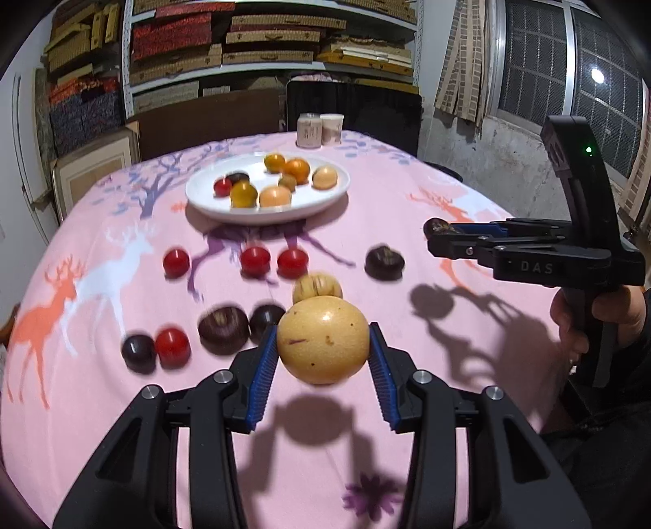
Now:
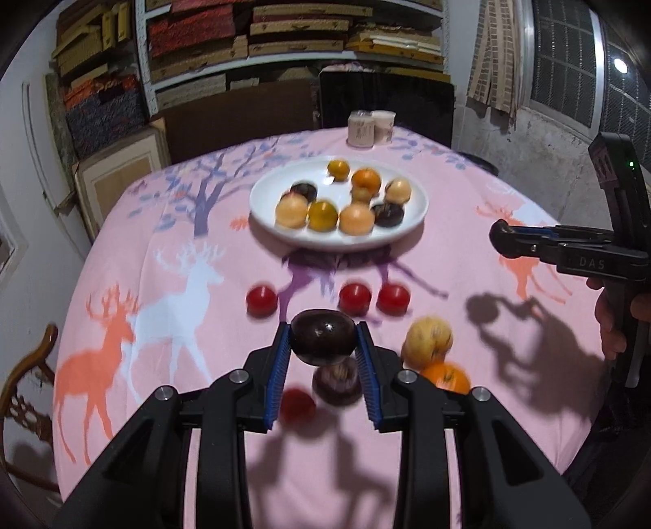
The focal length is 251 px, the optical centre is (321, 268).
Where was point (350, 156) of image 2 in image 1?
[290, 152]
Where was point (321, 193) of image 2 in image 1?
[255, 182]
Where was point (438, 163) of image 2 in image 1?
[381, 160]
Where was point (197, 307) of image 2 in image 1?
[127, 270]
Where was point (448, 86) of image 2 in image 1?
[416, 97]
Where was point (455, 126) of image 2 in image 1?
[421, 137]
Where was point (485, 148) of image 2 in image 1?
[451, 158]
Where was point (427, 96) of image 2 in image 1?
[394, 107]
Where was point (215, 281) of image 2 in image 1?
[147, 251]
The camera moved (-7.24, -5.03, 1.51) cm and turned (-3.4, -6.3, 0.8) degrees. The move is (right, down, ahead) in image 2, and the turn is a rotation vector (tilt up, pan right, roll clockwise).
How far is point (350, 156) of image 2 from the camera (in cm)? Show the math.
Match in image 1: (290, 152)
Lens distortion: too large to triangulate
Estimated depth ≈ 53.4 cm
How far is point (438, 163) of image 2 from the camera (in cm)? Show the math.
Match in image 1: (381, 160)
Lens distortion: too large to triangulate
Estimated depth ≈ 50.0 cm
